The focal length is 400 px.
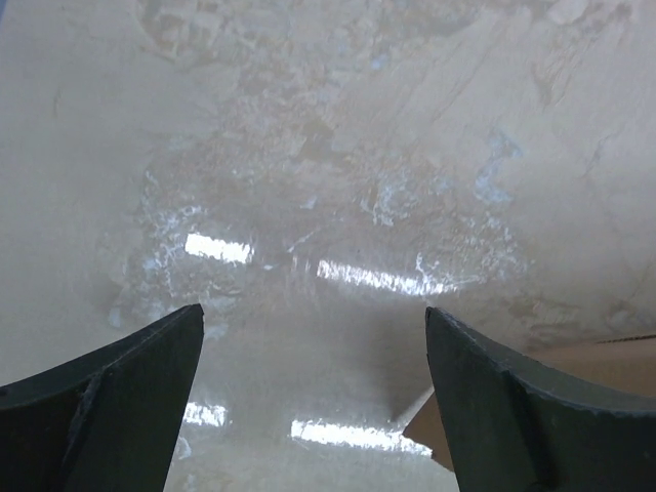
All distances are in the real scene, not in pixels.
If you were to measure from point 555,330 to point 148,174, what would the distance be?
12.04 inches

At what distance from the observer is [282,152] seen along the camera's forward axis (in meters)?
0.273

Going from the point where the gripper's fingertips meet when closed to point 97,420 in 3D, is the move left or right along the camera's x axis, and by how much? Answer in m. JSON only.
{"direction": "left", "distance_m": 0.040}

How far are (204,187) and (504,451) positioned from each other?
0.233m

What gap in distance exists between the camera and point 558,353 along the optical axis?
0.269m

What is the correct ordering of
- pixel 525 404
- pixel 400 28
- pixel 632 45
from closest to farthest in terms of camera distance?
pixel 525 404 → pixel 400 28 → pixel 632 45

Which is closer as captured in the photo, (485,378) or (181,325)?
(485,378)

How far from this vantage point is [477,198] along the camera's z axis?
0.293 metres

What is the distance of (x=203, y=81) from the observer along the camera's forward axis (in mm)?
268

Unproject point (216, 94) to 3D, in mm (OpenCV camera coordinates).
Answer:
(-80, -105, 269)

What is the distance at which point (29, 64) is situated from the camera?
25.2cm

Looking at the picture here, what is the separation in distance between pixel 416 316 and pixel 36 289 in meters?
0.243

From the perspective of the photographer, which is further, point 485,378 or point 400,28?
point 400,28

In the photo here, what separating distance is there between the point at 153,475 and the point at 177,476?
0.165 meters

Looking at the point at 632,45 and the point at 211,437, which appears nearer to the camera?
the point at 211,437

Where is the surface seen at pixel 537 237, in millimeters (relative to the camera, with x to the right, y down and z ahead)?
(152, -9, 298)

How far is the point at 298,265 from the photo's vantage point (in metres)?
0.268

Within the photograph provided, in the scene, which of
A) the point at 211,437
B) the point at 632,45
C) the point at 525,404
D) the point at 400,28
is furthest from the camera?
the point at 632,45

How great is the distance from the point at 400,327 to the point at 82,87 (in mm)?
262

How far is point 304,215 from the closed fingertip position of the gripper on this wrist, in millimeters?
132

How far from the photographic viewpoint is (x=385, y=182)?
0.282 m

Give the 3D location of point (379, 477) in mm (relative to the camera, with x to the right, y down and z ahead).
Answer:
(30, 151, 263)

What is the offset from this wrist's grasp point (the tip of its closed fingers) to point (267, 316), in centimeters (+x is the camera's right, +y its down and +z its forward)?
(-3.6, 1.9, 11.3)

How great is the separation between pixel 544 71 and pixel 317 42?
18.0 cm

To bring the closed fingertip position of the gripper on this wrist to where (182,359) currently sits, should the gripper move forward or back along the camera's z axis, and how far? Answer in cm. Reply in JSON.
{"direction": "back", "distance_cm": 2.1}

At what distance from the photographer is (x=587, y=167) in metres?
0.310

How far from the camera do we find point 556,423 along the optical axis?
0.206 ft
